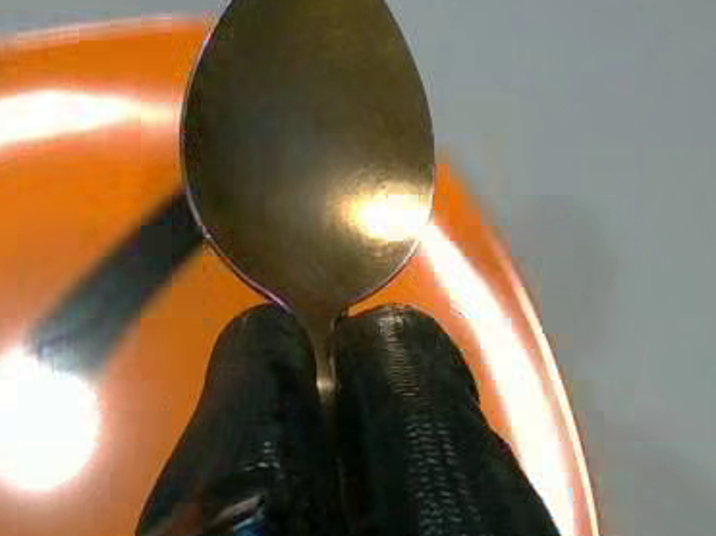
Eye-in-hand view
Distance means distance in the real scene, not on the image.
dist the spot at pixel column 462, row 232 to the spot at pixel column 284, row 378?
approximately 12.9 cm

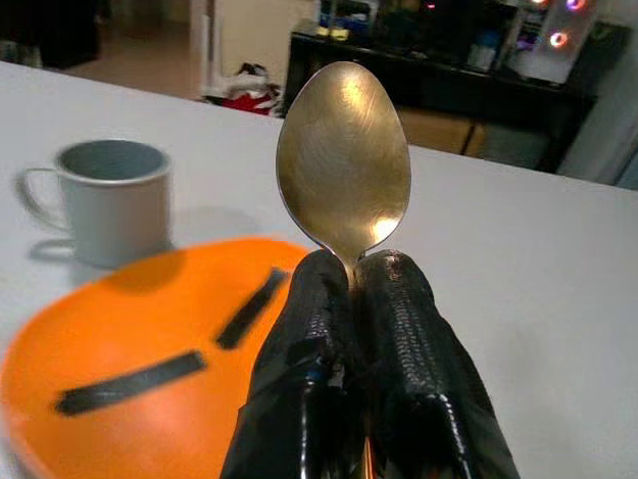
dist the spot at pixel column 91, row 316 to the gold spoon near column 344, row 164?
approximately 22.5 cm

